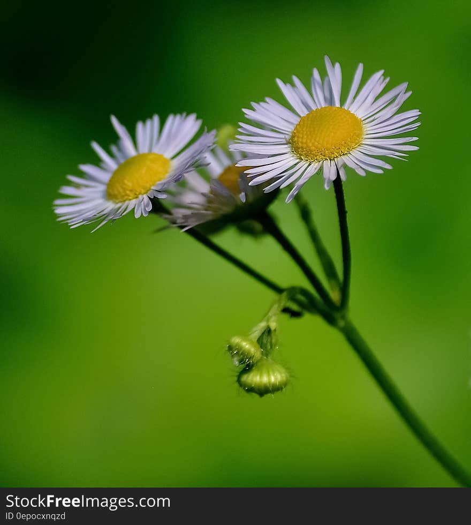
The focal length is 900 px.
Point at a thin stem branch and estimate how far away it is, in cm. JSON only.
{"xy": [258, 276], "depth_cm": 9.3}
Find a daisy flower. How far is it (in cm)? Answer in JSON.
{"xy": [326, 130], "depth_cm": 8.7}
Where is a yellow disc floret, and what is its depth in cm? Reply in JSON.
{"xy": [326, 134], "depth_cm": 8.7}
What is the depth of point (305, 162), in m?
0.087
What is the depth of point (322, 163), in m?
0.086
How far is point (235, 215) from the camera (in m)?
0.091
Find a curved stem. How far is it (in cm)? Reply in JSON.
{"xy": [344, 240], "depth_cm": 8.4}
